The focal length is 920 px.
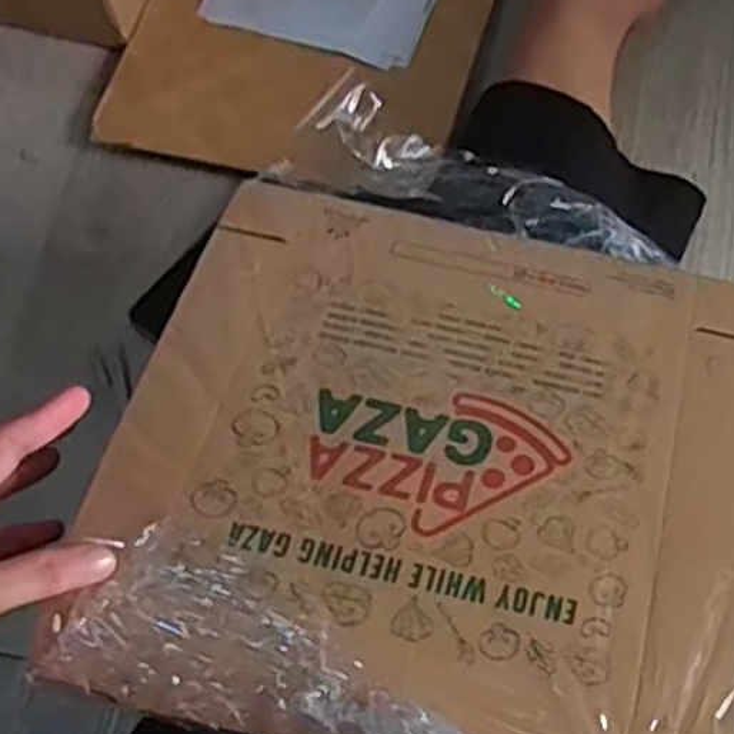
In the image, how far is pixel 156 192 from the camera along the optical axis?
668 mm

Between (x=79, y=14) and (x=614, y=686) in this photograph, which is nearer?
(x=614, y=686)

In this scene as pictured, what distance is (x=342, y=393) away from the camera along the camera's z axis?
42.6cm

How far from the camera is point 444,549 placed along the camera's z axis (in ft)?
1.229

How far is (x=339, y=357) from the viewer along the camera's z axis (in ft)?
1.442

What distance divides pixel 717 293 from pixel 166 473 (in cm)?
27.8

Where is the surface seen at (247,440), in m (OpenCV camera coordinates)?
(-0.052, 0.034, 0.413)

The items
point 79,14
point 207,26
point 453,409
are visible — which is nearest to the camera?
point 453,409

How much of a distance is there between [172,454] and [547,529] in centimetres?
16.6

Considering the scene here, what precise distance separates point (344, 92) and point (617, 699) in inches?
13.83

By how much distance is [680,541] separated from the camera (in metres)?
0.372

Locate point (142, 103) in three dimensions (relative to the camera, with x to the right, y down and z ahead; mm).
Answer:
(-150, -174, 690)

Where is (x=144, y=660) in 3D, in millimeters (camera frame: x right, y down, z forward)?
(-89, 118, 364)

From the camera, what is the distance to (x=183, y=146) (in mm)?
679

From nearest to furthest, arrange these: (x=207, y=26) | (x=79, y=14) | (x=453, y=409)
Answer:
(x=453, y=409) < (x=207, y=26) < (x=79, y=14)

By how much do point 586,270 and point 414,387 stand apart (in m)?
0.118

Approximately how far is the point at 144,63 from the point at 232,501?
41.3 centimetres

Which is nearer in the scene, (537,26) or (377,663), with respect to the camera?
(377,663)

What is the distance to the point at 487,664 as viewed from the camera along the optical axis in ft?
1.127

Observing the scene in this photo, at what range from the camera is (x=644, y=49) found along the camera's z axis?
680mm

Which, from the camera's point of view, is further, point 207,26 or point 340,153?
point 207,26

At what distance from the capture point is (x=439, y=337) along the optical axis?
0.445m

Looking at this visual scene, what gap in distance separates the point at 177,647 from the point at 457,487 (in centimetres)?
13.3
